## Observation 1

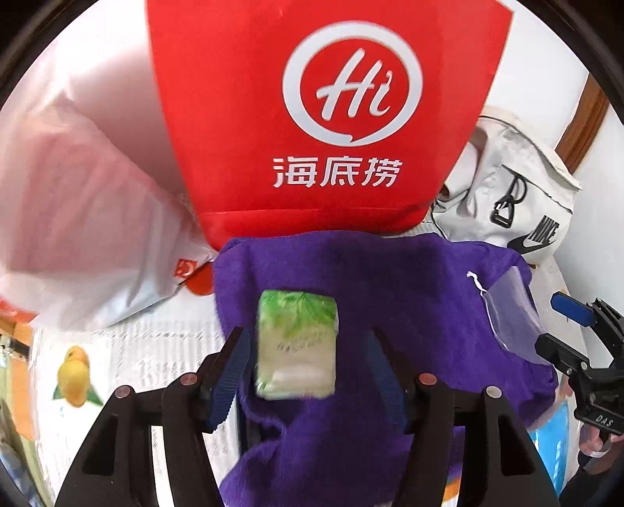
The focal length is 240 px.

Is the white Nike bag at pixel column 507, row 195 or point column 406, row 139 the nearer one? It looks like point column 406, row 139 is nearer.
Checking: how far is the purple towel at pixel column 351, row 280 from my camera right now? 19.8 cm from the camera.
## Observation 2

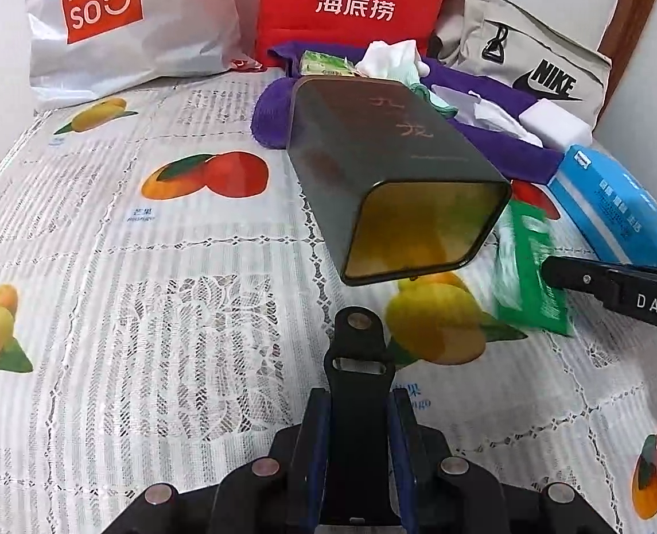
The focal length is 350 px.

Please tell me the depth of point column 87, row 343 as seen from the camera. The depth is 12.8 cm.
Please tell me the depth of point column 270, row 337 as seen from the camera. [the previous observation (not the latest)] Close to 15.6 cm.
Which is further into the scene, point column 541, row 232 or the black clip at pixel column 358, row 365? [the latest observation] Point column 541, row 232 is deeper.
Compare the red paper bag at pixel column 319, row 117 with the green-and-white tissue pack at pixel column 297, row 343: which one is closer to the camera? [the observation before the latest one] Looks like the red paper bag.
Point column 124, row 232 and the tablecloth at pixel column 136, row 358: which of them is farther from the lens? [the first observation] The tablecloth at pixel column 136, row 358 is further away.
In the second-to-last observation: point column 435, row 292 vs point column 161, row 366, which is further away Point column 435, row 292 is further away.
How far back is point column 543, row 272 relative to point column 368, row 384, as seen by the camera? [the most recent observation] 6.5 cm.
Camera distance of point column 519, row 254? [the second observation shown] It's roughly 20.4 cm from the lens.
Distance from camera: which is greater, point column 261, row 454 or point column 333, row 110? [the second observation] Probably point column 333, row 110.
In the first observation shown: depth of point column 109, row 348 It's 15.6 cm away.
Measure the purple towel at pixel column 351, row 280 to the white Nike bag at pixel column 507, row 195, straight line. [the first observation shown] Around 20.7 cm.
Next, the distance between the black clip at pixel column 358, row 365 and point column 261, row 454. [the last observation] My estimate is 5.1 cm.
